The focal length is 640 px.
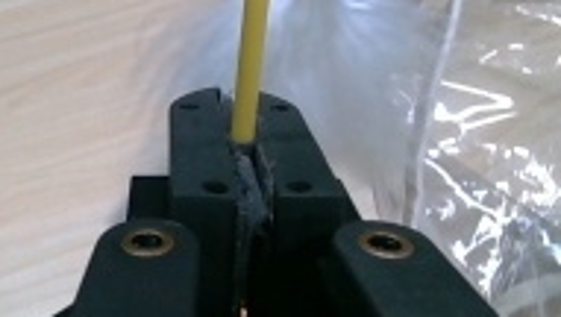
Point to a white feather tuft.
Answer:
(350,39)

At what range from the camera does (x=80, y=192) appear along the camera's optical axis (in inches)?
14.29

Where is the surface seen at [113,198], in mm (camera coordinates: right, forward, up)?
(-97, 361, -23)

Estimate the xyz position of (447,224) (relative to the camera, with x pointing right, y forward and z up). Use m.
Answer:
(0.087, 0.361, -0.034)

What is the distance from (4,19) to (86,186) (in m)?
0.17

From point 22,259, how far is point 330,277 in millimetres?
300

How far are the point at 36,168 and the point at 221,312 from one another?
1.039ft

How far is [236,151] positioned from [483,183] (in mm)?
304

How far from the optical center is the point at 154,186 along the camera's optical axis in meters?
0.09

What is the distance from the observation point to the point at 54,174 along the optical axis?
0.37 meters

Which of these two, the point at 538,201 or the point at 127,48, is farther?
the point at 127,48

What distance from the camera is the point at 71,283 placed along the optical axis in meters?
0.33

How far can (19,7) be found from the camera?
452 mm

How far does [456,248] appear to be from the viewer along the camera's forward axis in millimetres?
354

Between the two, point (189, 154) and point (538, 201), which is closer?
point (189, 154)

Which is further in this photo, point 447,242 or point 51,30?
point 51,30

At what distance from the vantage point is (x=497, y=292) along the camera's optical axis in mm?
340

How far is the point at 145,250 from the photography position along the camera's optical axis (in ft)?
0.23
